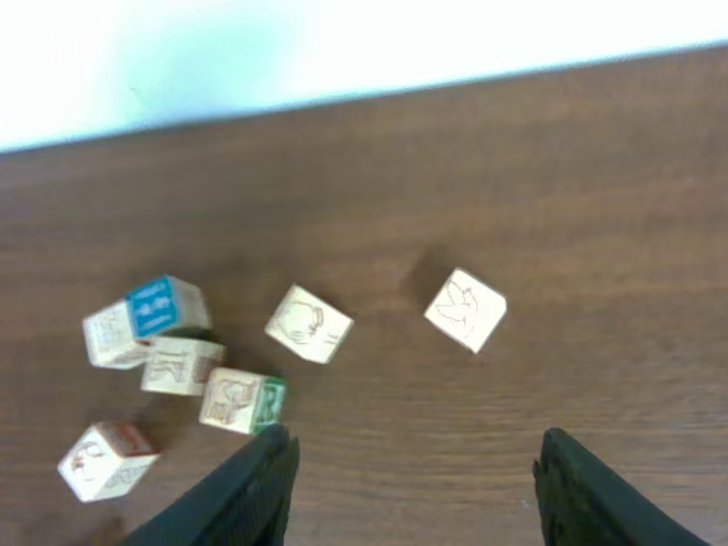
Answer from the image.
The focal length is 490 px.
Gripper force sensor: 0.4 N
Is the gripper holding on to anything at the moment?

No, its two dark fingers are apart with nothing between them.

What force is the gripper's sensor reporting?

0.4 N

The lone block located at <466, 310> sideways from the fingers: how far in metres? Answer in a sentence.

My estimate is 0.026 m to the right.

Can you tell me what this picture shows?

It shows several small, pale cubes with pictures on their sides scattered on a brown surface, with two dark gripper fingers at the bottom edge.

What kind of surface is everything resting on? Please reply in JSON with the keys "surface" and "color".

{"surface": "wood-look surface", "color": "brown"}

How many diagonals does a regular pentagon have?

A regular pentagon has five diagonals.

